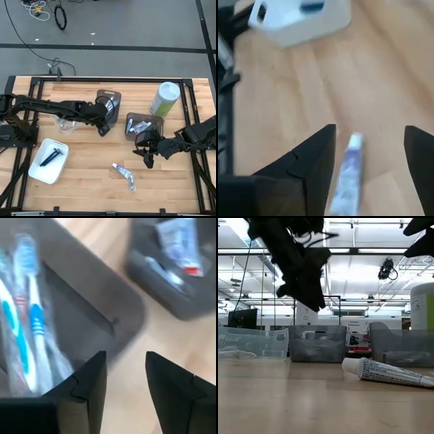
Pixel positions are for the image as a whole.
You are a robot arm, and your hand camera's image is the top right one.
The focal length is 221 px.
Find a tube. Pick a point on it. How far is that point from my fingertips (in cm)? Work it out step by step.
Where the fingertips would meet: at (374, 133), depth ≈ 10.9 cm
Tube: at (347, 165), depth ≈ 28.0 cm
Ahead = object depth − fingertip depth = 28.0 − 10.9 = 17.1 cm
Right of the fingertips ≈ -1.9 cm
Down from the fingertips ≈ 7.0 cm
Total distance = √(ahead² + right² + down²) = √(17.1² + (-1.9)² + 7.0²) = 18.6 cm
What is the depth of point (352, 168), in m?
0.276
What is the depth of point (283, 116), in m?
0.383
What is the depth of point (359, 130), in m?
0.316
